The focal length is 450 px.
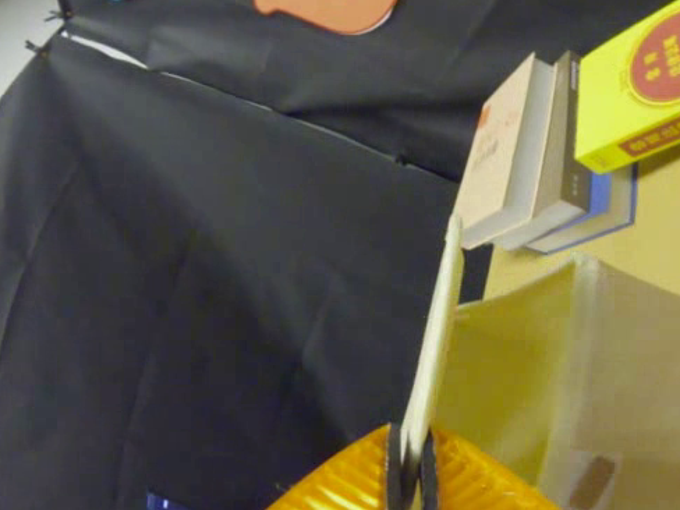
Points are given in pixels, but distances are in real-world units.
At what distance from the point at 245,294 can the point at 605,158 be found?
2.684 feet

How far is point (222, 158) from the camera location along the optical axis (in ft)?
3.463

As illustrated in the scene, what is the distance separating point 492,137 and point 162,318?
825 millimetres

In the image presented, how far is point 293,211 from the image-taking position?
1.049m

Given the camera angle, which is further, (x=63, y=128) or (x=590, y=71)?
(x=63, y=128)

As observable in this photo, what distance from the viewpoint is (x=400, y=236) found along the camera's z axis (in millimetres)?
1059

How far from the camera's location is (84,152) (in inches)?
40.40

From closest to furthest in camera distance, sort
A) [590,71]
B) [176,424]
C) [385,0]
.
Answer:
1. [590,71]
2. [385,0]
3. [176,424]

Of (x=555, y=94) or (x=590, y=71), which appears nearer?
(x=590, y=71)

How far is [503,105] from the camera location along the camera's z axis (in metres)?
0.578

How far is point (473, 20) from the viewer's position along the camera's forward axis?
657 millimetres

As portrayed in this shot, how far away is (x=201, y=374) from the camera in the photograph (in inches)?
38.00

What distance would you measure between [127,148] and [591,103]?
1051mm

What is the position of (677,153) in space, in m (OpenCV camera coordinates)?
(0.328, -0.112, 0.339)

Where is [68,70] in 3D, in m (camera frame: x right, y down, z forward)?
(-0.862, -0.598, 1.060)

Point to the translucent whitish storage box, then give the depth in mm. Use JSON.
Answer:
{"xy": [623, 385], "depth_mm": 164}

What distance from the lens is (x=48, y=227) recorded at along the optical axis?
981 millimetres

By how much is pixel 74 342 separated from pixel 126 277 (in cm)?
23.9
